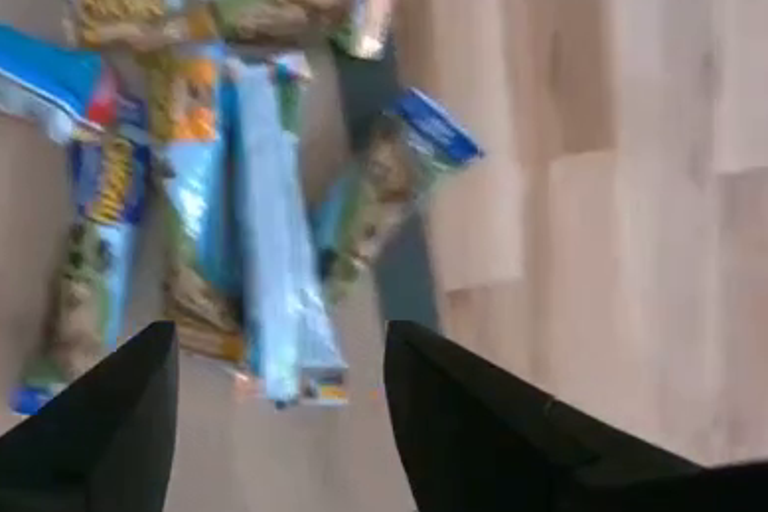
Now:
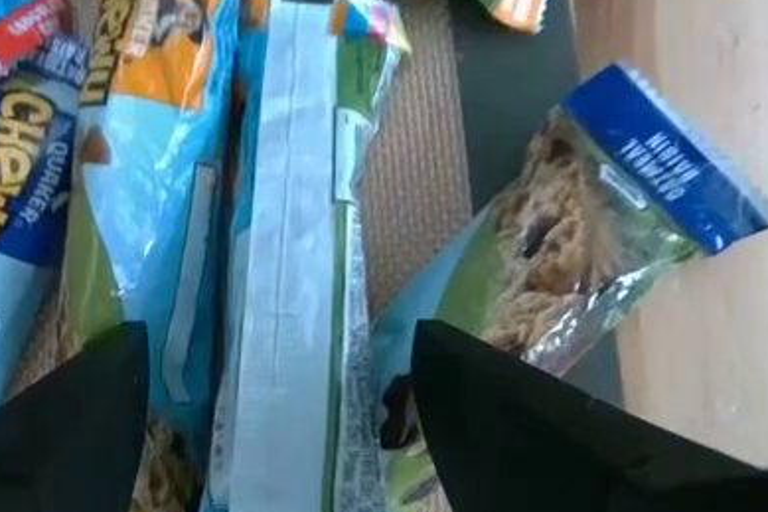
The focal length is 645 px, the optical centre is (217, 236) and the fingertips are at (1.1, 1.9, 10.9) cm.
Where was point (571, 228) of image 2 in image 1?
[397, 171]
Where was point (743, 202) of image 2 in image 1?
[473, 145]
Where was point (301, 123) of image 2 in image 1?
[265, 142]
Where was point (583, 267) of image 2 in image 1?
[403, 189]
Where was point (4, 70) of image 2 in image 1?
[103, 129]
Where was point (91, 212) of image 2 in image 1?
[171, 202]
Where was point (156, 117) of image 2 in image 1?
[195, 150]
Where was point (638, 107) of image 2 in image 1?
[425, 109]
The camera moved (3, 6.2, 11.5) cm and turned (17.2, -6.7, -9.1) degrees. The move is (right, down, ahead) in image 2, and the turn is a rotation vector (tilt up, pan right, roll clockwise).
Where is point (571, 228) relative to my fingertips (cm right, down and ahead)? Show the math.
Same point in image 1: (397, 171)
Lens distortion: small
With the camera's turn undone = (397, 171) rotated by (-17.2, 6.7, 9.1) degrees = (479, 405)
Parallax in y = 405 − 228 = 177 px
Pixels from centre = 405 − 236 = 169 px
Depth = (focal length × move down − pixels from centre × move ahead) / parallax = (645 × 6.2 − 169 × 11.5) / 177 = (3999 − 1943.5) / 177 = 2055.5 / 177 = 11.6 cm
Right of the camera = (x − centre x) × depth / focal length = (571 − 217) × 11.6 / 645 = 6.4 cm
Down from the camera = (y − centre y) × depth / focal length = (228 − 236) × 11.6 / 645 = -0.1 cm
From the fingertips = (right, down, depth) − fingertips = (6.4, -0.1, 11.6) − (1.1, 1.9, 10.9) = (5.3, -2.0, 0.7) cm
Between the fingers? no
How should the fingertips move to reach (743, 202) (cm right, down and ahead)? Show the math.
Same point in image 1: (473, 145)
Lens distortion: small
With the camera's turn undone = (473, 145) rotated by (-17.2, 6.7, 9.1) degrees = (565, 391)
Parallax in y = 391 − 202 = 189 px
Pixels from centre = 391 − 236 = 155 px
Depth = (focal length × move down − pixels from centre × move ahead) / parallax = (645 × 6.2 − 155 × 11.5) / 189 = (3999 − 1782.5) / 189 = 2216.5 / 189 = 11.7 cm
Right of the camera ≈ 9.7 cm
Down from the camera ≈ -0.6 cm
From the fingertips = (right, down, depth) − fingertips = (9.7, -0.6, 11.7) − (1.1, 1.9, 10.9) = (8.6, -2.5, 0.8) cm
Between the fingers? no
